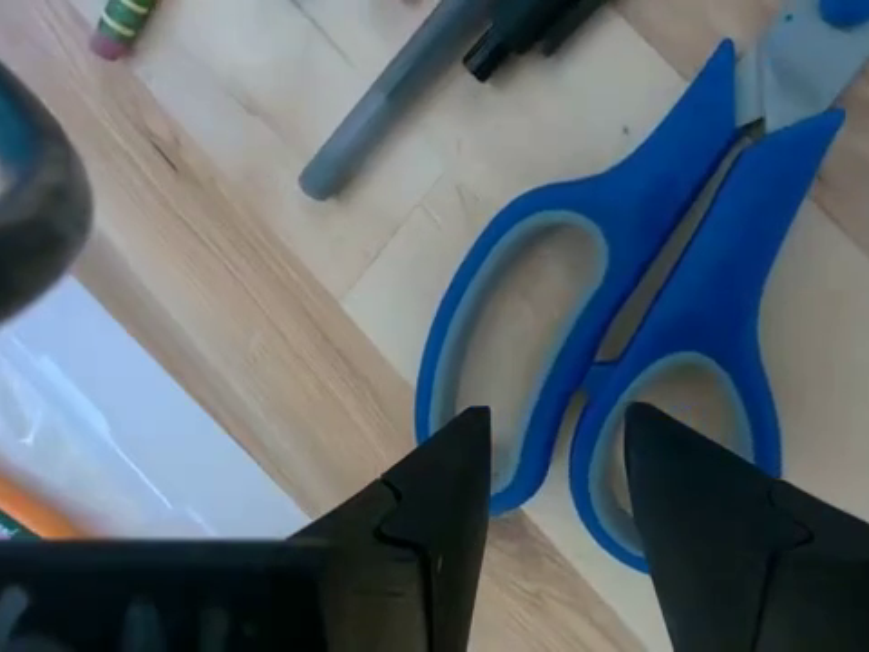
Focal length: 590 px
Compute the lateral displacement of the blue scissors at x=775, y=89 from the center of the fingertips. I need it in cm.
right: 3

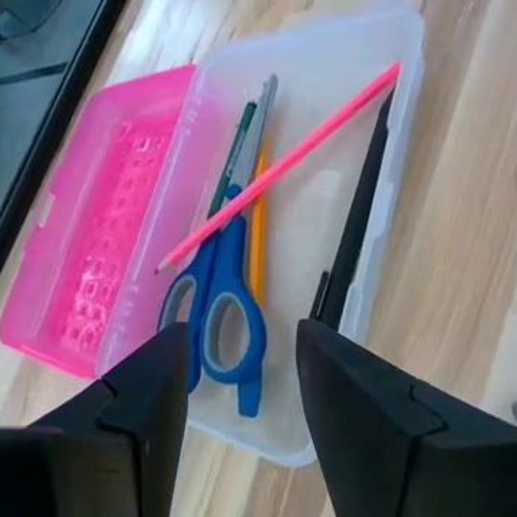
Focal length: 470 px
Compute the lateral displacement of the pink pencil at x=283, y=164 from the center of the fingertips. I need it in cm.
right: 3

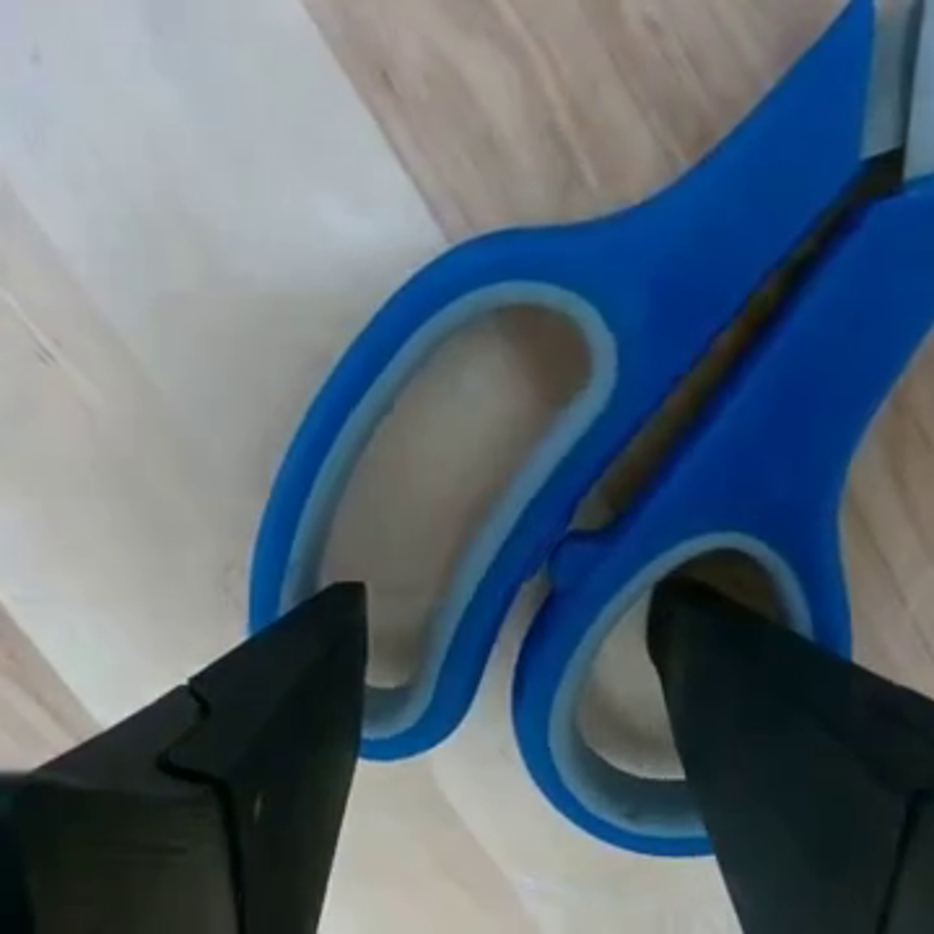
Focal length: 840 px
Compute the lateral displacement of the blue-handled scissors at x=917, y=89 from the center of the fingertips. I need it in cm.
right: 3

